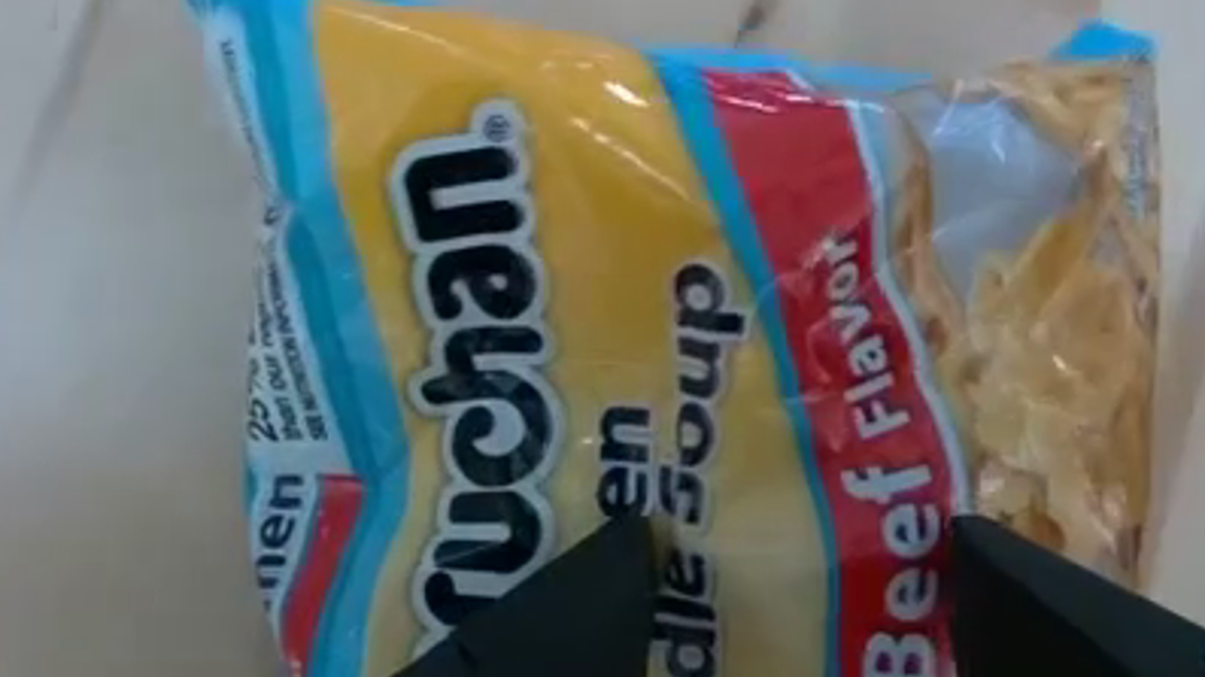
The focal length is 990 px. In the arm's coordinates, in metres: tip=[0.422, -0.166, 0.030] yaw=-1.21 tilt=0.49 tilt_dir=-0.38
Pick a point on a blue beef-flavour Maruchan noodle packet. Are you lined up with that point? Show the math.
Blue beef-flavour Maruchan noodle packet: pixel (629, 232)
Spot straight below the gripper: (788, 562)
Gap right in the image ≈ -0.020 m
Gap up in the image ≈ 0.034 m
Image right, in the arm's axes = (cos(yaw), sin(yaw)) = (cos(-1.21), sin(-1.21)) = (0.353, -0.936)
Image up, in the arm's axes = (-sin(yaw), cos(yaw)) = (0.936, 0.353)
Move = gap right × image right + gap up × image up = -0.020 × (0.353, -0.936) + 0.034 × (0.936, 0.353) = (0.025, 0.031) m
Target = tip + move = (0.422, -0.166) + (0.025, 0.031) = (0.447, -0.135) m
Distance to move = √(0.025² + 0.031²) = 0.040 m
Lined up (within 0.02 m)? 0.040 ≥ 0.02, so no
